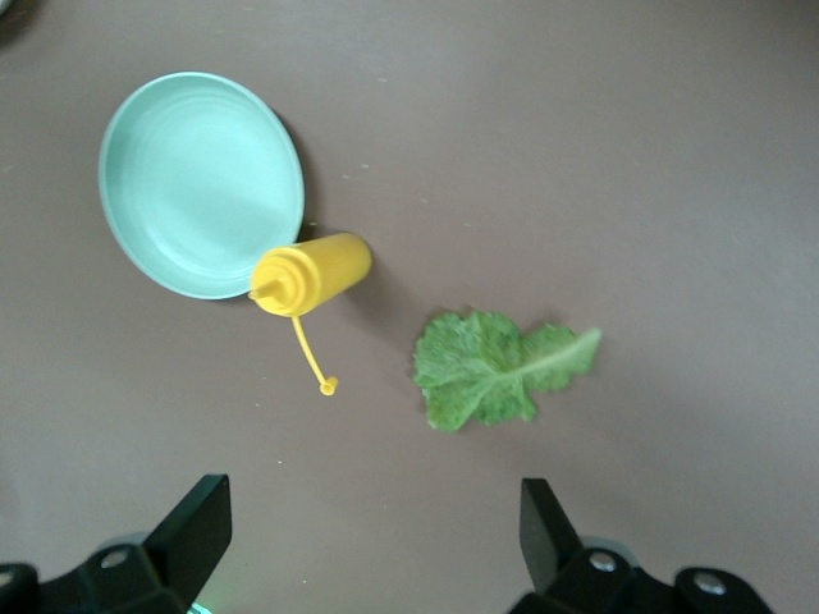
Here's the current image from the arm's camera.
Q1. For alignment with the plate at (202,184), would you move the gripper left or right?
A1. left

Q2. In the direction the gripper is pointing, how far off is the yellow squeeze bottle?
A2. 15.9 cm

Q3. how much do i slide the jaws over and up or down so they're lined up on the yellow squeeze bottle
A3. 5.9 cm left, 6.3 cm up

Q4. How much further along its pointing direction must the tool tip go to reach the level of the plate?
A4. 31.9 cm

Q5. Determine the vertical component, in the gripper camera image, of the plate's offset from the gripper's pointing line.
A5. 14.1 cm up

